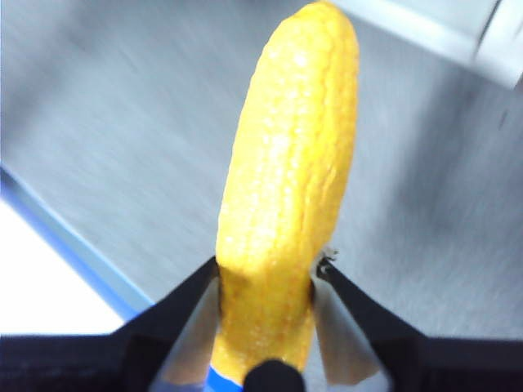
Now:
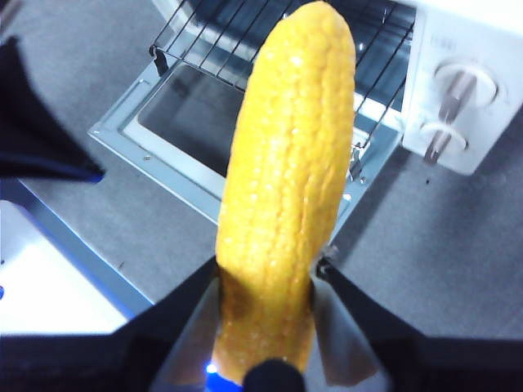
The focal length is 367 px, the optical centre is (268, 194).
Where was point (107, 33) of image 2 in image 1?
out of view
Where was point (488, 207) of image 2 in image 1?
out of view
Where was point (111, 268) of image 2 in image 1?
[82, 241]
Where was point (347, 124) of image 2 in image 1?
moved
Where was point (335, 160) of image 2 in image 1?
moved
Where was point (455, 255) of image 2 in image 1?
out of view
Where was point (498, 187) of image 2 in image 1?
out of view
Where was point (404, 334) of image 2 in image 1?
on the gripper
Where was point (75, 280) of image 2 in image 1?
[42, 256]
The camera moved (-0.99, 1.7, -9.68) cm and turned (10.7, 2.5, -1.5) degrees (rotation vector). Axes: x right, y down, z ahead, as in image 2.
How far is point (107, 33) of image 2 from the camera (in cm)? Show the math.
Same point in image 1: out of view, so can't triangulate
Estimated depth ≈ 52.3 cm
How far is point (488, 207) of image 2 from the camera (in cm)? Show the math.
Same point in image 1: out of view, so can't triangulate
Estimated depth ≈ 34.2 cm
